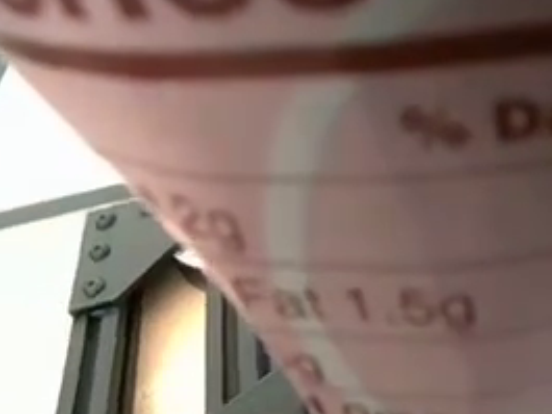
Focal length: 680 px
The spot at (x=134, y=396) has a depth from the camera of 0.282 m.
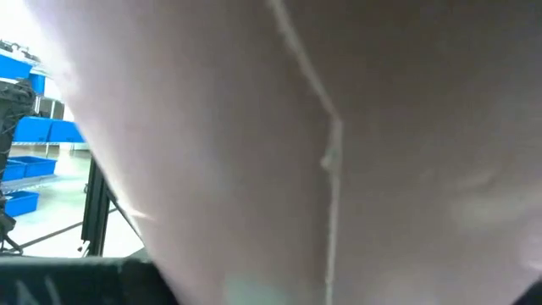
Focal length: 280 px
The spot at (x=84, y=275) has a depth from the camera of 0.035 m.
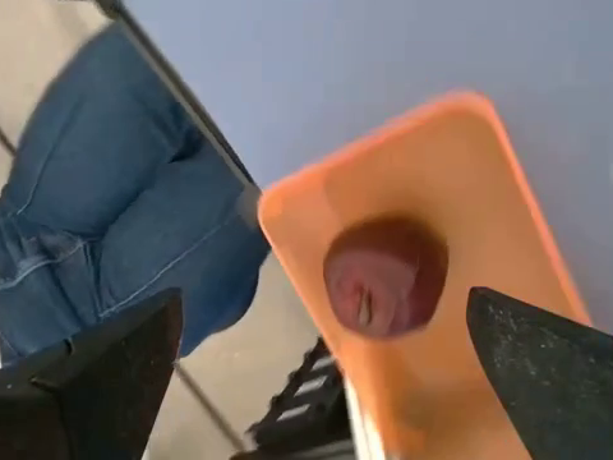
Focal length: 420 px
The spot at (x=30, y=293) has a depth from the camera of 0.478 m.
